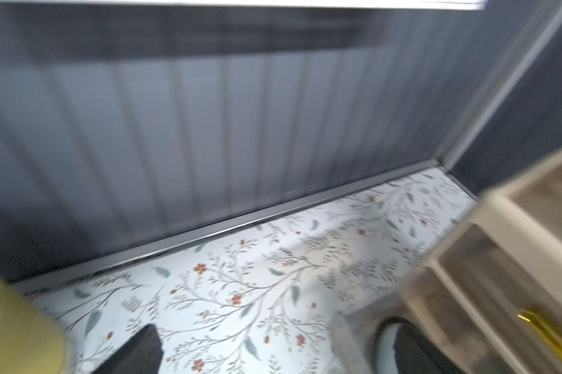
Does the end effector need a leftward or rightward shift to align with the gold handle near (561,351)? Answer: right
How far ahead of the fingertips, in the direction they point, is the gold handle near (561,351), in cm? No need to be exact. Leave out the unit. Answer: 5
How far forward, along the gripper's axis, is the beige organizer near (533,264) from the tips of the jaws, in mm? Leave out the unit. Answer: 79
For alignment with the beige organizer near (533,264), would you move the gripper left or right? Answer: right
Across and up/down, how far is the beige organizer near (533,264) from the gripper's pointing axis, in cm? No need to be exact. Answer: 18 right / 4 down
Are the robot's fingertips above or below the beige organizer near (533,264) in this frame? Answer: below
